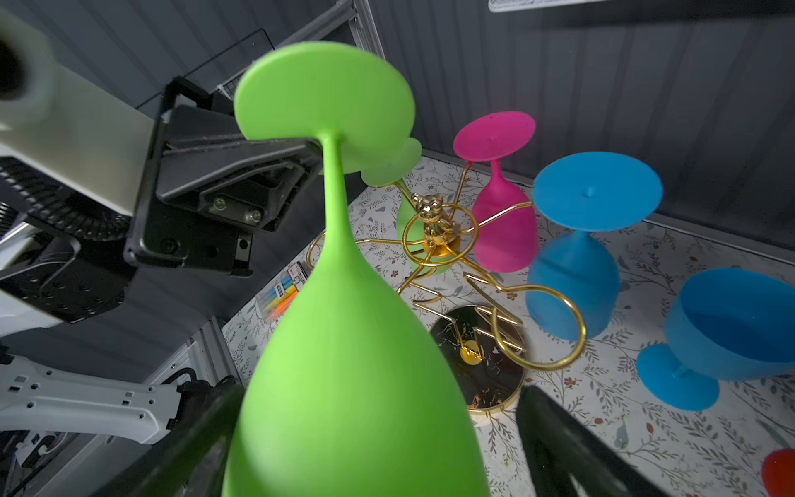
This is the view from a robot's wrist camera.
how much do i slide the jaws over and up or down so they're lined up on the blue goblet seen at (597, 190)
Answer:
To point right at the blue goblet seen at (597, 190), I need to shift 15.8 centimeters to the right and 2.8 centimeters up.
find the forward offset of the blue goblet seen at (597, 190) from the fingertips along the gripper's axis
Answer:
Along the tool axis, the blue goblet seen at (597, 190) sits beyond the tool tip by 13.2 centimeters.
